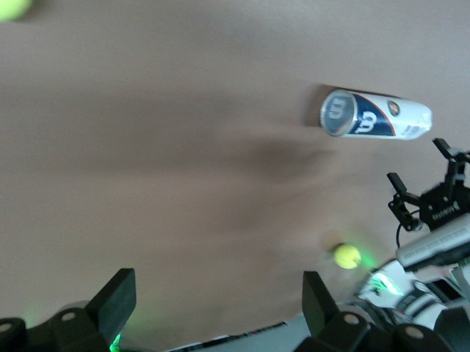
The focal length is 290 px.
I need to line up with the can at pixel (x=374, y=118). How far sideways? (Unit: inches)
9.2 to the right

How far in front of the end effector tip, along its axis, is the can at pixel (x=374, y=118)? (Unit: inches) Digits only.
12.1

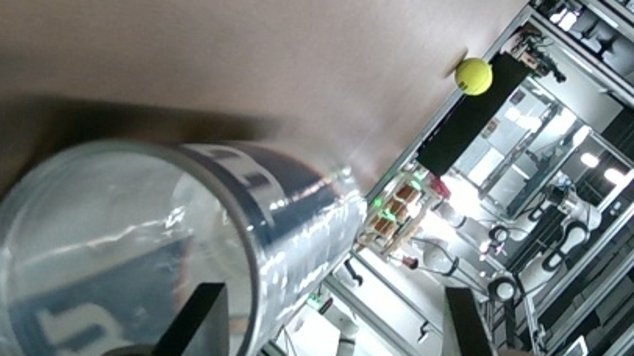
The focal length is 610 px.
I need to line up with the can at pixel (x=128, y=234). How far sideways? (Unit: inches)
2.9 to the left

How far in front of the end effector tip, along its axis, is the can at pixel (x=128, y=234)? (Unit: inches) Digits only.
1.8

